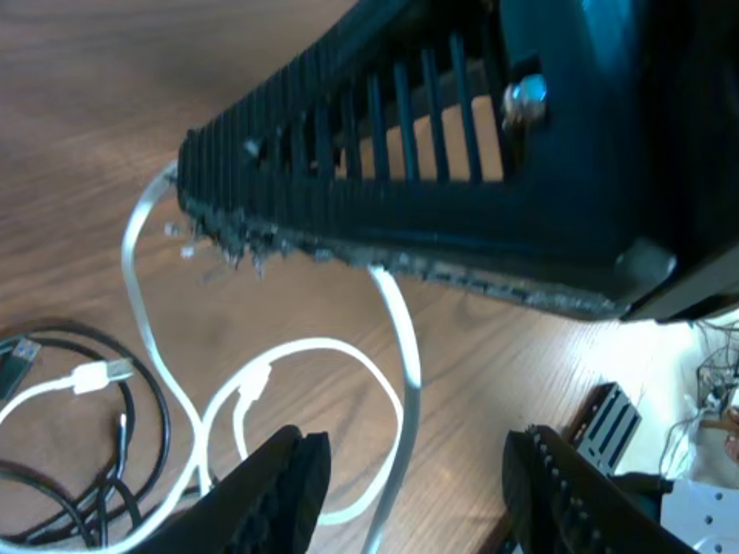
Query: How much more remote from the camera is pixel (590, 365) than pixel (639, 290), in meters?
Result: 0.553m.
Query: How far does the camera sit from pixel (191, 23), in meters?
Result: 0.508m.
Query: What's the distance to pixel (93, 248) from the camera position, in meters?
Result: 0.401m.
